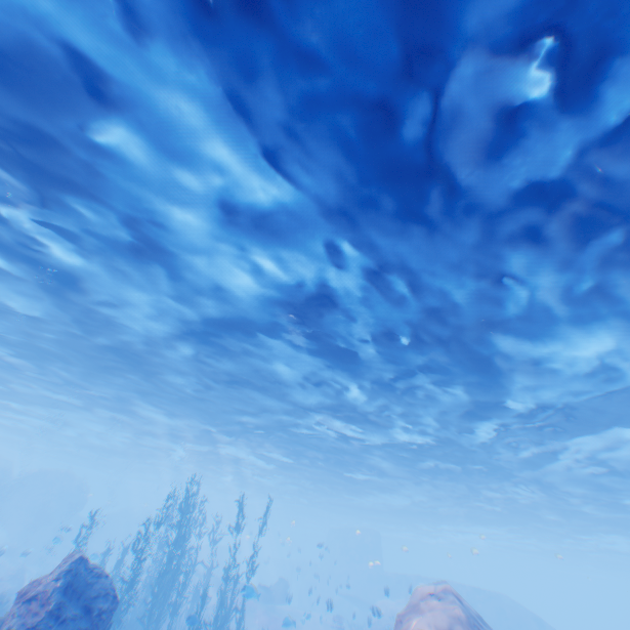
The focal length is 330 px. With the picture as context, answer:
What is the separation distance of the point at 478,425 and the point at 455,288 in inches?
431

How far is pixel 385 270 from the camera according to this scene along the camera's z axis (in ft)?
32.3

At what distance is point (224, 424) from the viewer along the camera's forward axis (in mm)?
24309

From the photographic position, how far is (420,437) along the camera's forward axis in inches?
794

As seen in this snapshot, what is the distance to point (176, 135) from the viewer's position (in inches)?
297

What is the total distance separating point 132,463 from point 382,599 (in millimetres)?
35418

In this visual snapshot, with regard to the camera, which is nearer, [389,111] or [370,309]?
[389,111]

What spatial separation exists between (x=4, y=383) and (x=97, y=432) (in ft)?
35.9

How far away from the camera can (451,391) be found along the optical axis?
15019mm

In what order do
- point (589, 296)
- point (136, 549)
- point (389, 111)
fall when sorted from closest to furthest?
point (389, 111) → point (589, 296) → point (136, 549)

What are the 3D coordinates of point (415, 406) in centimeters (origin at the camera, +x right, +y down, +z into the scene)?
(511, 466, 1678)

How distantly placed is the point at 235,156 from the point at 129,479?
7130 centimetres

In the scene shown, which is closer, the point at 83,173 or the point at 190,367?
the point at 83,173

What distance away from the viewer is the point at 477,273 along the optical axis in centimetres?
937

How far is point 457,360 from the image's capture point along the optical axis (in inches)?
509

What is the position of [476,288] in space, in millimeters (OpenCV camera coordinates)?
(4807, -791, 9828)

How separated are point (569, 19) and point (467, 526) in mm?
50759

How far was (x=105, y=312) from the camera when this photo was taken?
14273 mm

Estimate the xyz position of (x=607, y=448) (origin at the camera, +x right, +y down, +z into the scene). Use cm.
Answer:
(1515, 690, 1714)

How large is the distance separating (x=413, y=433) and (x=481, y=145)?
55.8 ft

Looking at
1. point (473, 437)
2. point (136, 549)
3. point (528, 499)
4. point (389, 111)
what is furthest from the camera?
point (528, 499)

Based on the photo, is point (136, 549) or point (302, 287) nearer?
point (302, 287)

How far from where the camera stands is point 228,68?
6338 millimetres
